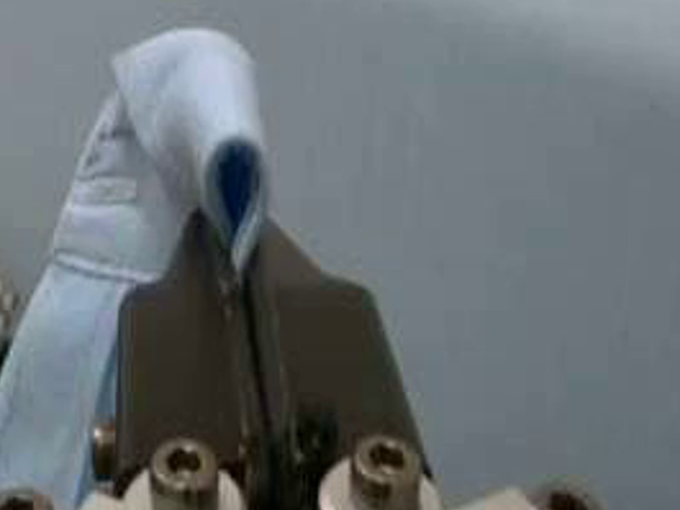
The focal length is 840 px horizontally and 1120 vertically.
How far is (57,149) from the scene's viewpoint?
806 mm

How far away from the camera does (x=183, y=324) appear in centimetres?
12.2

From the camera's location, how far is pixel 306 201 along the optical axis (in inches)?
26.87

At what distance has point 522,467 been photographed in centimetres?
63.3
